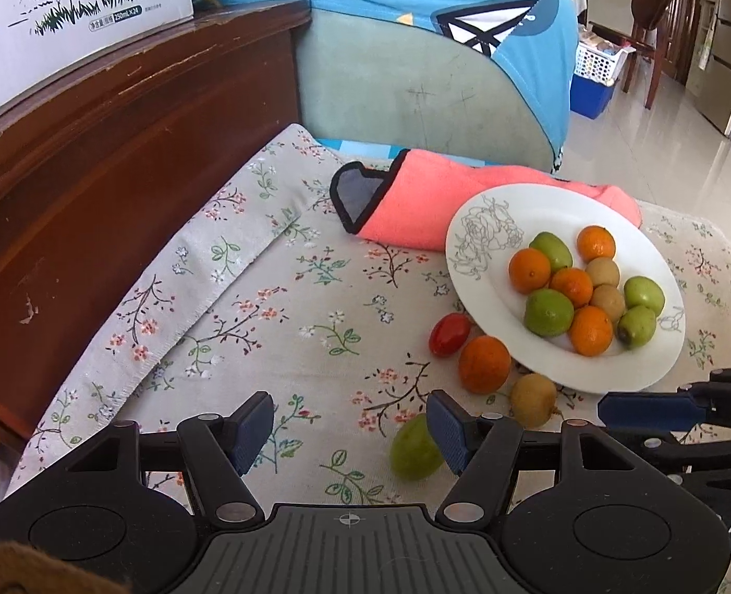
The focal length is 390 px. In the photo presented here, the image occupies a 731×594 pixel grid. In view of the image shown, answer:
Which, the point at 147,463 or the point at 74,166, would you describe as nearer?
the point at 147,463

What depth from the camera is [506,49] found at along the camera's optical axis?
0.321 meters

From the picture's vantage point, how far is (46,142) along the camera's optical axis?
135 mm

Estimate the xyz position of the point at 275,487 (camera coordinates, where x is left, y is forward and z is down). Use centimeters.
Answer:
(4.5, 17.8, 9.7)

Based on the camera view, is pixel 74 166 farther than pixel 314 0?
No

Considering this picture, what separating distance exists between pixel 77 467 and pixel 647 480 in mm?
119

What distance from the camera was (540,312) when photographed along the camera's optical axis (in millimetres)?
221

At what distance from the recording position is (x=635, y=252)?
0.278 m

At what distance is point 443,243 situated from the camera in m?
0.295

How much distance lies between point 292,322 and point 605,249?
236 millimetres

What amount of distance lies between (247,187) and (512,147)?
0.294 metres

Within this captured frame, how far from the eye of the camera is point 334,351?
0.235m

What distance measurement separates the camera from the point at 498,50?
32.4cm

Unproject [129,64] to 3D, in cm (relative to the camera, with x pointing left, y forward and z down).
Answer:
(13.7, 16.7, -13.8)

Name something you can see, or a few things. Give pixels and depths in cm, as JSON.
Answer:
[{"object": "green fruit", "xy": [416, 448], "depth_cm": 17.4}, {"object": "pink cloth", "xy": [434, 206], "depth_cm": 30.8}, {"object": "white plate", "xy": [476, 289], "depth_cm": 24.8}, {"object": "dark wooden headboard", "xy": [90, 180], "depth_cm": 18.3}, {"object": "blue-green cushion", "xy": [429, 75], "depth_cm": 37.3}, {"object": "brown fruit", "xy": [534, 399], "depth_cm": 18.9}]

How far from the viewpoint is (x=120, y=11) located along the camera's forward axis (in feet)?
0.621

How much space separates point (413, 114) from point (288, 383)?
34.0cm
